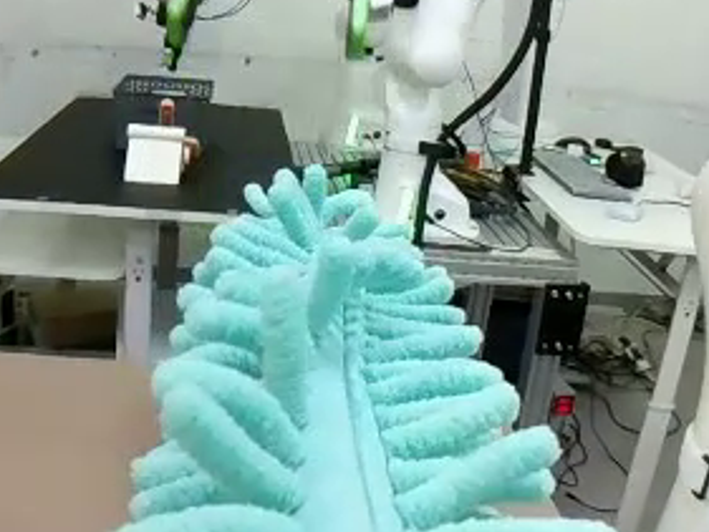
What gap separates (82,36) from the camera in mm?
2992

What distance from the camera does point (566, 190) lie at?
6.421ft

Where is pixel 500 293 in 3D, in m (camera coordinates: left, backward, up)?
(-0.295, -1.818, -0.053)

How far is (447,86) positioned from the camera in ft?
5.348

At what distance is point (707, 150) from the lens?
3.302 meters

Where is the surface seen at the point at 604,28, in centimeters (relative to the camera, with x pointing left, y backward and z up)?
(-88.8, -309.7, 84.9)

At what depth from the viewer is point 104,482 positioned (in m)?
0.564

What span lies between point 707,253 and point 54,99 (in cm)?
280.5

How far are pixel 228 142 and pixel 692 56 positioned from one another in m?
1.988

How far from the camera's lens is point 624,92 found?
3.176 metres

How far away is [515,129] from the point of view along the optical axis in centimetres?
249.2

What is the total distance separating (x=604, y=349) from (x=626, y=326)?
33.2 cm

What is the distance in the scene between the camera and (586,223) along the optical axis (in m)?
1.713

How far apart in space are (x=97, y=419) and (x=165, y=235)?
1028mm

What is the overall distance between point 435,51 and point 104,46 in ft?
5.894

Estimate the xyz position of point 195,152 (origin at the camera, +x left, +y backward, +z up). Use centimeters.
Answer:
(31.0, -176.7, 22.7)

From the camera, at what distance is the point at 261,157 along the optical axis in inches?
76.27
